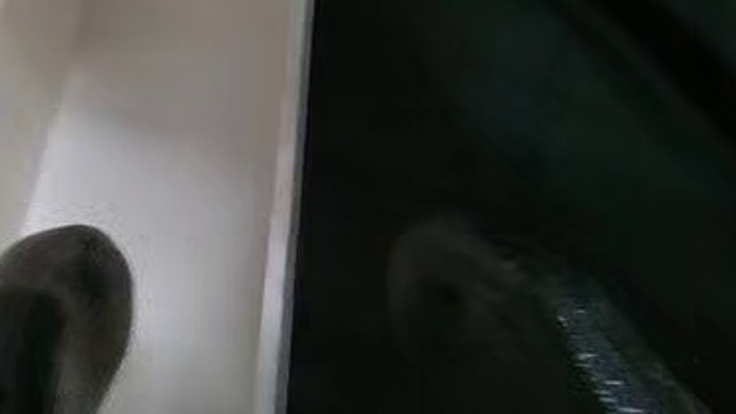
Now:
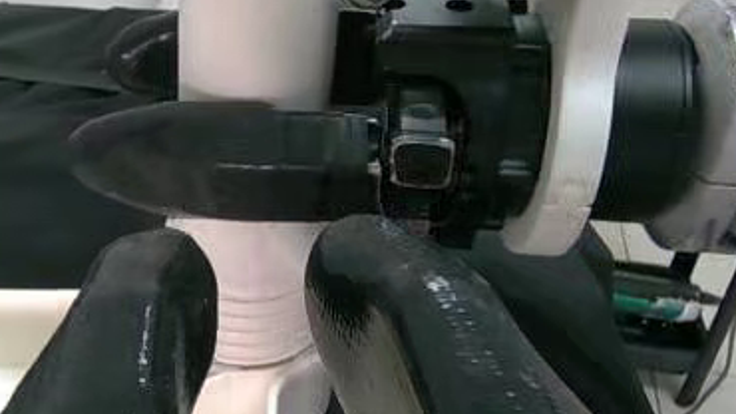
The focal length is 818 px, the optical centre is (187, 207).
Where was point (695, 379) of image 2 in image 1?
out of view
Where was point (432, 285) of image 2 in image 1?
on the gripper
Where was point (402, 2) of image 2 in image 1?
out of view
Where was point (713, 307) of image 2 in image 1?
out of view
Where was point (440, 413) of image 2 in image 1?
on the gripper
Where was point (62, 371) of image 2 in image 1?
on the gripper
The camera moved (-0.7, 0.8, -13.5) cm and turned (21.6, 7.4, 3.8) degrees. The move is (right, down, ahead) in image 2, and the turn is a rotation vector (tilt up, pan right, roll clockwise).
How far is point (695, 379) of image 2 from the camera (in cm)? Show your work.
In image 1: out of view, so can't triangulate
Estimated depth ≈ 92.1 cm
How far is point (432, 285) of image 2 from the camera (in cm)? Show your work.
In image 1: it moves with the camera, so can't triangulate
Estimated depth ≈ 7.5 cm
